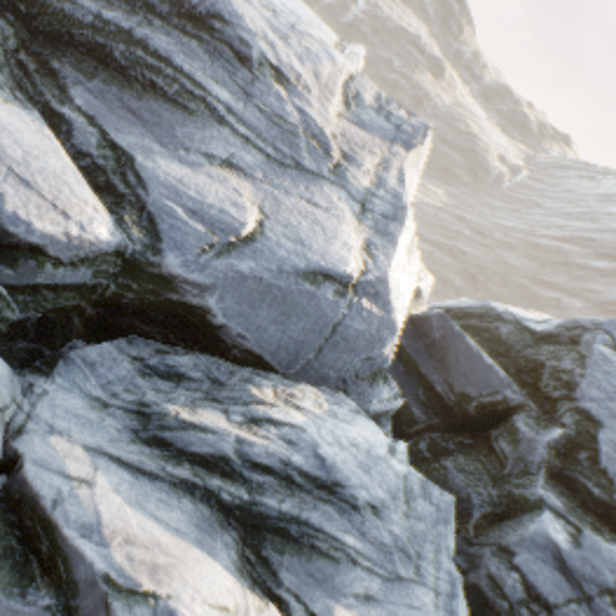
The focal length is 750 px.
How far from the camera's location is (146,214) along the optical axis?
10.9 metres

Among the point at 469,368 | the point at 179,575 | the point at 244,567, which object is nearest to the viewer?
the point at 179,575

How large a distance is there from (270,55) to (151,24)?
2566mm

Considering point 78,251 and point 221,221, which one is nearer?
point 78,251

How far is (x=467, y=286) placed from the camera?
265ft

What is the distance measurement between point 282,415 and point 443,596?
3214 mm

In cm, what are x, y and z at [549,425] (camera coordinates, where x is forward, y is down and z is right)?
(1578, 231, 458)

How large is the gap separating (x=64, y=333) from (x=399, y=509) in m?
5.62

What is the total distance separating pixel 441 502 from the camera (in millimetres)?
11952

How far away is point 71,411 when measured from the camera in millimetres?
9446

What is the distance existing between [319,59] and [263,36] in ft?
5.77

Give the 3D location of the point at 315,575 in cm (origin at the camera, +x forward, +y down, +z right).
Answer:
(952, 334, 1)

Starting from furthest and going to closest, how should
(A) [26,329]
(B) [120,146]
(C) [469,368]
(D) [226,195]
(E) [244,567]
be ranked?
(C) [469,368], (D) [226,195], (B) [120,146], (A) [26,329], (E) [244,567]

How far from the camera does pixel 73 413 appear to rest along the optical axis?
9436mm

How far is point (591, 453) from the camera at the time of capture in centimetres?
1508

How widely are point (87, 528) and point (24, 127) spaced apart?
5957mm

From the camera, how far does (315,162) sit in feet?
48.2

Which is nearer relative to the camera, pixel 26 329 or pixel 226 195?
pixel 26 329

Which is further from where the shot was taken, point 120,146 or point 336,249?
point 336,249

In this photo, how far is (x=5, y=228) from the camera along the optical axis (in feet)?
28.5

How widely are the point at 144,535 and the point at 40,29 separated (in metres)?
9.63

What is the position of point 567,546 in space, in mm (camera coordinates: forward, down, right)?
(13217, 3935, 4129)

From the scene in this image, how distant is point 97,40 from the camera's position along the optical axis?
1331 cm
